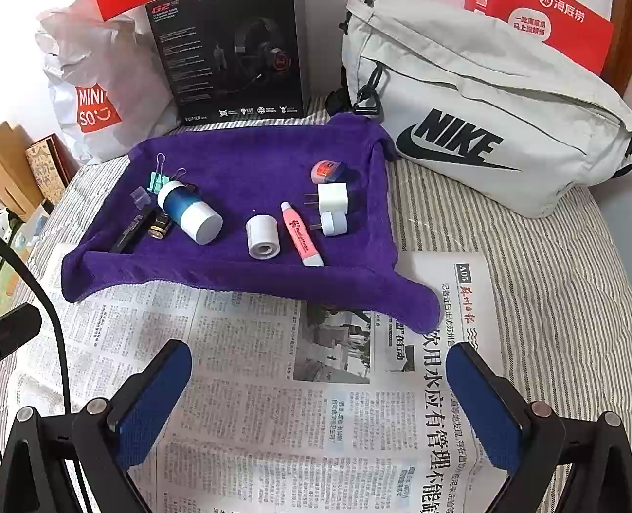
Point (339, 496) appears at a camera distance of 6 inches.
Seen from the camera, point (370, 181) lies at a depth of 12 inches.
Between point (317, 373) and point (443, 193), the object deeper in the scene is point (443, 193).
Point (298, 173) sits 14 inches from the camera.
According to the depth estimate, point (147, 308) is 10 inches from the camera.
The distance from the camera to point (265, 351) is 9 inches.
